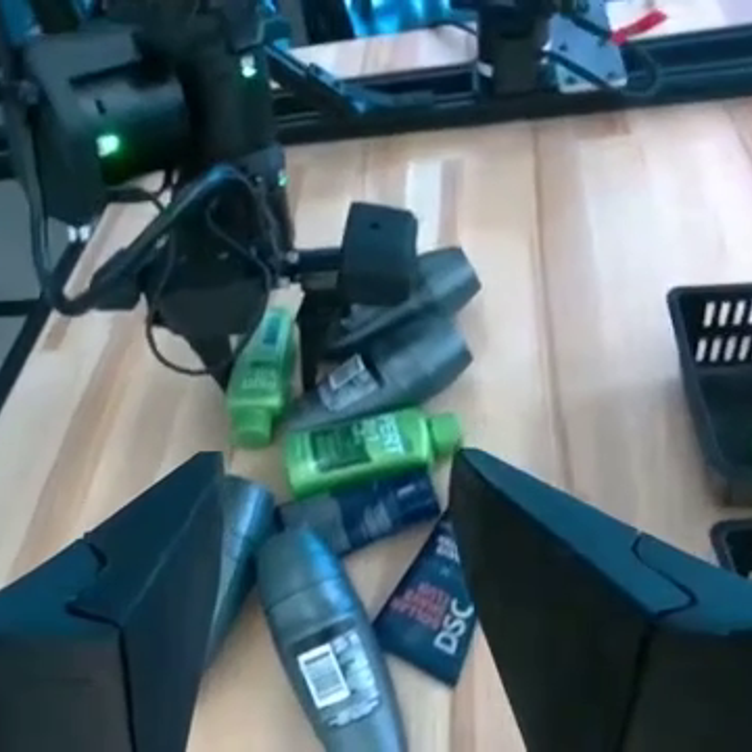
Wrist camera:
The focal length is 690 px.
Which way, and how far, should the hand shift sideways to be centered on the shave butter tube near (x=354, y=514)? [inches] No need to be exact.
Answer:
Estimate: 1 in right.
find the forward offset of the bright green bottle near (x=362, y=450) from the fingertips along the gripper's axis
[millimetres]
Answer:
Roughly 231 mm ahead of the tips.
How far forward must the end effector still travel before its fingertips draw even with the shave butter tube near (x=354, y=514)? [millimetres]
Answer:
205 mm ahead.
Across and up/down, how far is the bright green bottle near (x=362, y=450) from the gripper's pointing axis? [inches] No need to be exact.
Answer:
Go 1 in right and 4 in down.
